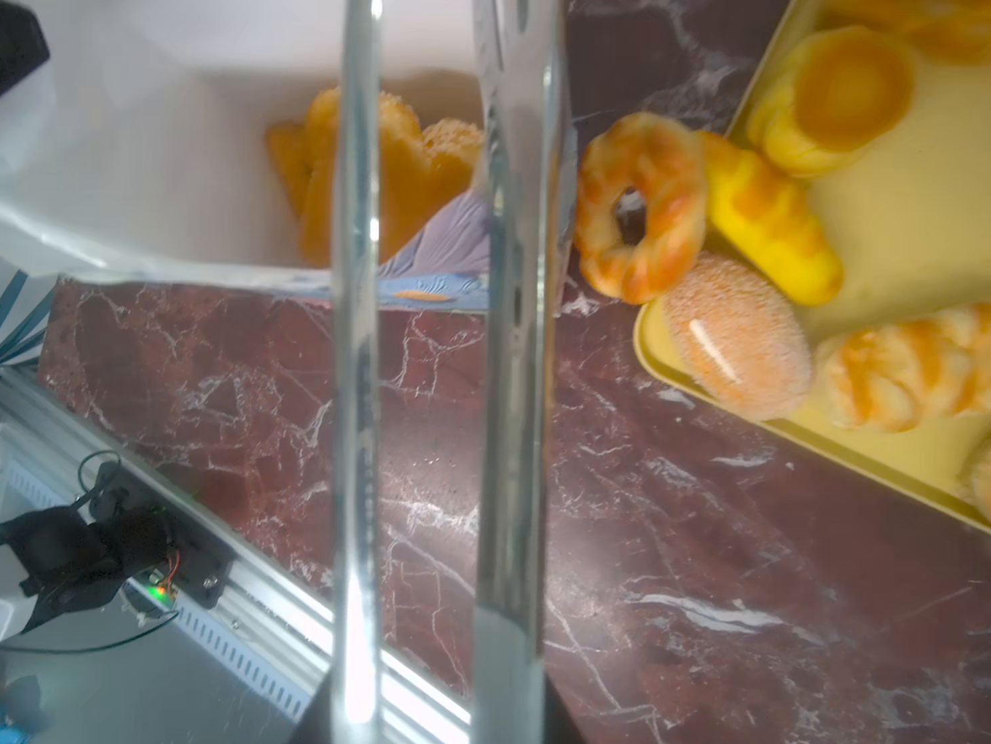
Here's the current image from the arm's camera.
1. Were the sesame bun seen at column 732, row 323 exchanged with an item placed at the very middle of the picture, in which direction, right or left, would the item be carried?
Right.
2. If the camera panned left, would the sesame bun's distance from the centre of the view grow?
Yes.
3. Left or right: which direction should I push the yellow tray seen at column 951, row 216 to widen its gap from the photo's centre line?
Right.
